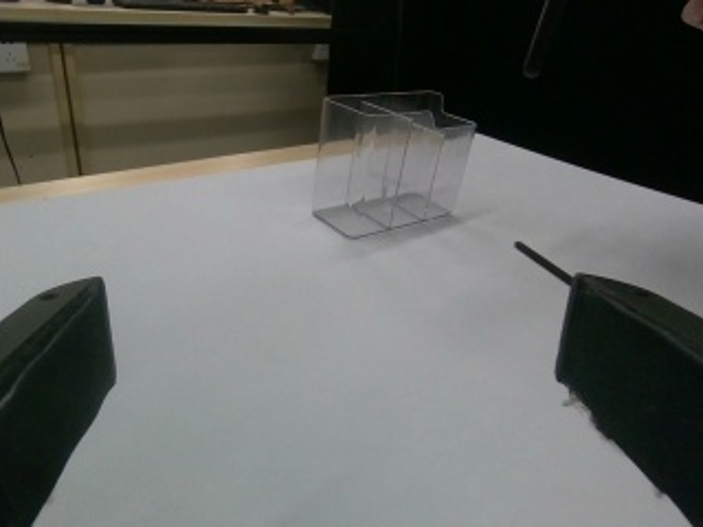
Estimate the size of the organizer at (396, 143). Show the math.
Real size ≈ 13.1 cm
Edges: (317, 165), (464, 165)
Size in pixels = 464 - 317 = 147 px
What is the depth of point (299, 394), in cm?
23.9
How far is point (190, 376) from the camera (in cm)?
24.3
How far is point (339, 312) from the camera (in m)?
0.30
